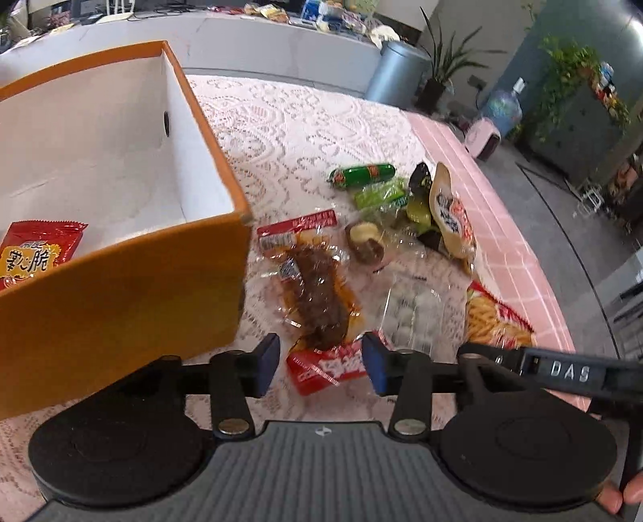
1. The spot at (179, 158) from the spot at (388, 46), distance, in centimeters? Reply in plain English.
Straight-line distance, the spot at (179, 158) to the spot at (388, 46): 151.5 cm.
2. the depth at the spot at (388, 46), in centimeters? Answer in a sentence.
Along the camera's viewing axis, the spot at (388, 46) is 118.8 cm out.
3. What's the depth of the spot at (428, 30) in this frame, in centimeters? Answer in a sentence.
From where the picture was taken, the spot at (428, 30) is about 136.6 cm away.
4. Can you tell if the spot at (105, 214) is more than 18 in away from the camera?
no
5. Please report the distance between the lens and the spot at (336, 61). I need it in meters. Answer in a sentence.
The spot at (336, 61) is at a depth of 1.320 m.
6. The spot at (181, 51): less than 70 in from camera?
yes
